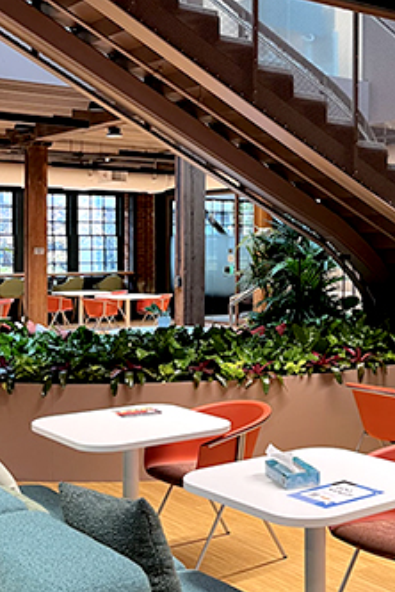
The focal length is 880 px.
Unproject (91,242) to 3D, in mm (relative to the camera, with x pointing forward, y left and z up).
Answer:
(19598, 2362, 1200)

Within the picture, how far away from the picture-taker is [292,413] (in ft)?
21.5

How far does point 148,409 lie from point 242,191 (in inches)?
174

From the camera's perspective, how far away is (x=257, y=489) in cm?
309

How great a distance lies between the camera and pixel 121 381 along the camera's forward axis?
20.0 ft

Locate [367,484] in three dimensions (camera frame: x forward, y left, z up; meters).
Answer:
(3.15, -0.61, -0.67)

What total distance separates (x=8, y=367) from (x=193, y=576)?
313cm

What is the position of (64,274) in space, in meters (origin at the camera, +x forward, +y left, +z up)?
(18.56, 2.79, 0.46)

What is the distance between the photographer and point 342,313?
9.22 metres

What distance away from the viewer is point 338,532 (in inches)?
142

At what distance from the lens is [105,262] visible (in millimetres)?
19788

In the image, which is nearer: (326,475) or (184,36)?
(326,475)

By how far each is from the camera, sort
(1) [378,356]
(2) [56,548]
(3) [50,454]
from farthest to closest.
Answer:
(1) [378,356] → (3) [50,454] → (2) [56,548]

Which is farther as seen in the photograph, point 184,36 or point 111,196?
point 111,196

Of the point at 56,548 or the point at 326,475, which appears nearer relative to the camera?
the point at 56,548

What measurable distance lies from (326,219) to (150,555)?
241 inches

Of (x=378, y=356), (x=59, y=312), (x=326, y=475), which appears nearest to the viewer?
(x=326, y=475)

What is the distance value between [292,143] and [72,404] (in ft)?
8.42

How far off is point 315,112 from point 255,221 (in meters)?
7.01

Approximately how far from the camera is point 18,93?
9679 mm

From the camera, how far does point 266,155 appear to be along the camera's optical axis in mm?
7829

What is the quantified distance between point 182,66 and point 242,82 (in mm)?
458

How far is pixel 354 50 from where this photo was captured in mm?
6786
